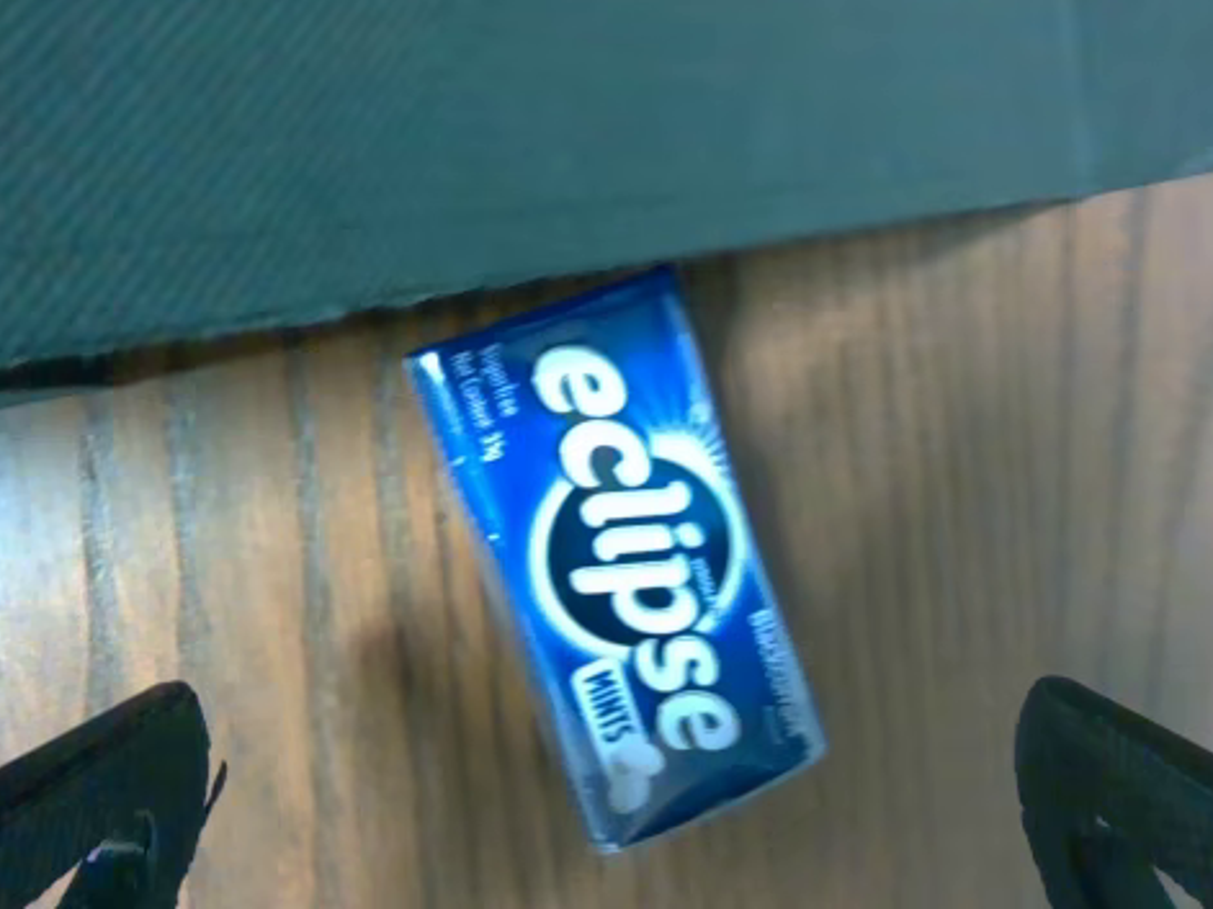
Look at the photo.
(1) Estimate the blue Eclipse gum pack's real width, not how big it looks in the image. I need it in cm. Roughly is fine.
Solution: 3
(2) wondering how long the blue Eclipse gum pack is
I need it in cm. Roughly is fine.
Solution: 8
